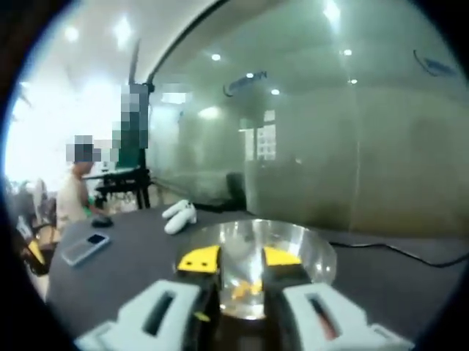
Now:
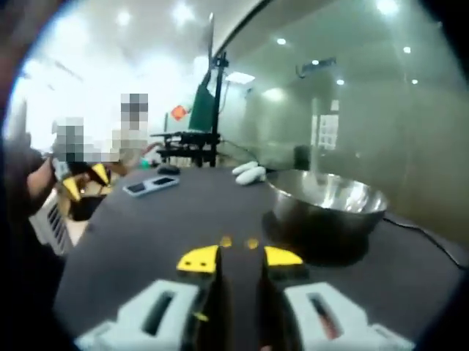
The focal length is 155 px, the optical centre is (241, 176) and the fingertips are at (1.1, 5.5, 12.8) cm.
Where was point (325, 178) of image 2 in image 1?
[253, 231]
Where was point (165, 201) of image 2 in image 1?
[102, 264]
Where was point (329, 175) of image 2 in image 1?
[258, 225]
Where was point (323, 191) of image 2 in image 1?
[253, 247]
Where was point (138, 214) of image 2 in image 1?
[78, 286]
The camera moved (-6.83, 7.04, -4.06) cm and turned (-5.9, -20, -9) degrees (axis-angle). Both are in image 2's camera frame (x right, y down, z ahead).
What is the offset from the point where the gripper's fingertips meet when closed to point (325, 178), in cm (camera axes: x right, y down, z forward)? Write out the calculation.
In image 1: (253, 231)
Lens distortion: small
Corrected for the turn = (253, 231) rotated by (5.9, 20, 9) degrees = (301, 223)
Parallax in y = 223 − 178 = 45 px
Pixels from centre = 223 − 176 = 47 px
Depth = (focal length × move down − pixels from centre × move ahead) ÷ parallax = (155 × 7.04 − 47 × (-4.06)) ÷ 45 = (1091.2 − (-190.82)) ÷ 45 = 1282.02 ÷ 45 = 28.5 cm
Right of the camera ≈ 17.4 cm
Down from the camera ≈ 0.3 cm
Offset = (right, down, depth) − fingertips = (17.4, 0.3, 28.5) − (1.1, 5.5, 12.8) = (16.3, -5.2, 15.7) cm
Between the fingers? no
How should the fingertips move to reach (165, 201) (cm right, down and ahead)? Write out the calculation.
In image 1: (102, 264)
Lens distortion: too large to triangulate
Estimated depth ≈ 31.6 cm
Right of the camera ≈ -17.0 cm
Down from the camera ≈ 5.6 cm
Offset = (right, down, depth) − fingertips = (-17.0, 5.6, 31.6) − (1.1, 5.5, 12.8) = (-18.1, 0.1, 18.8) cm
Between the fingers? no
